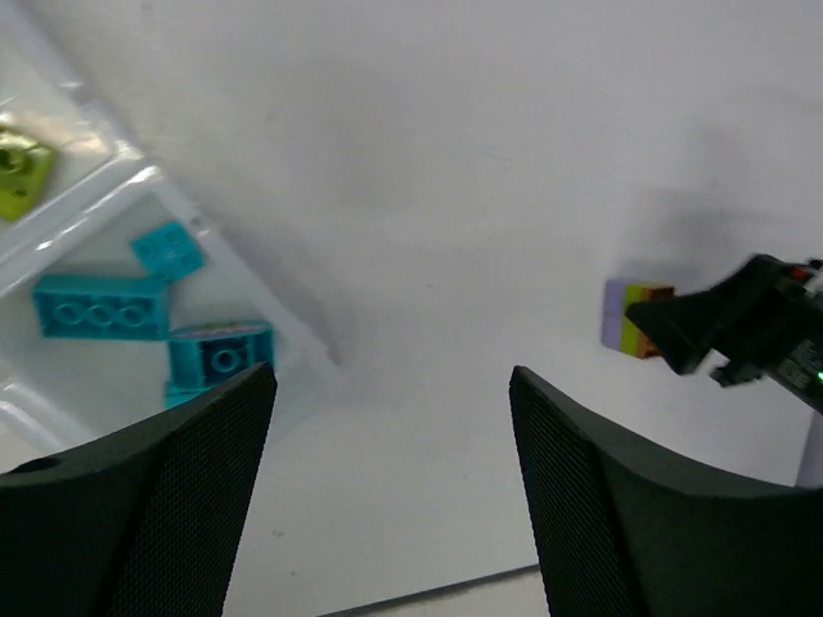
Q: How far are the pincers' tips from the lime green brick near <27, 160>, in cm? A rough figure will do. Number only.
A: 25
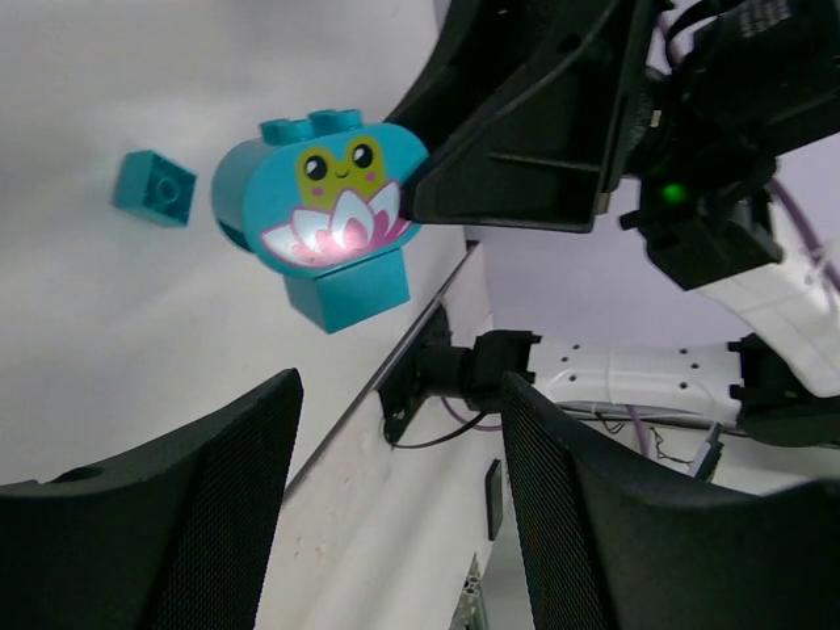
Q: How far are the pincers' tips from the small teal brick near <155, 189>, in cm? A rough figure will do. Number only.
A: 20
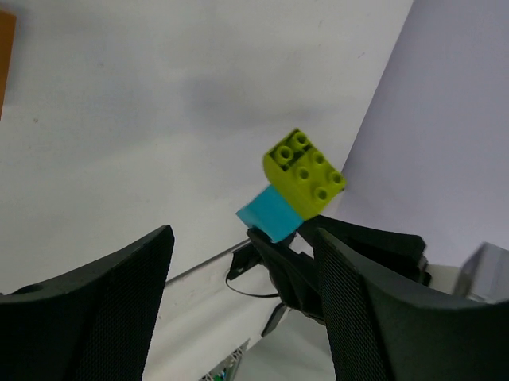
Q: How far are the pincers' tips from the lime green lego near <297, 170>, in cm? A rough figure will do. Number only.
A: 6
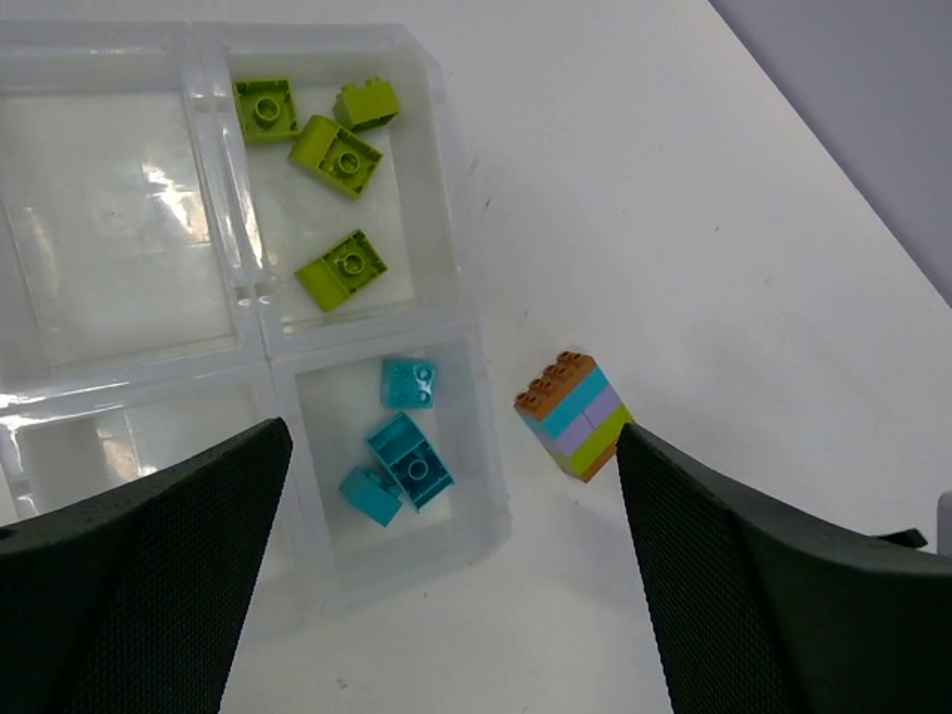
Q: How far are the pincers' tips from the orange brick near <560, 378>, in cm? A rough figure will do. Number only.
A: 29
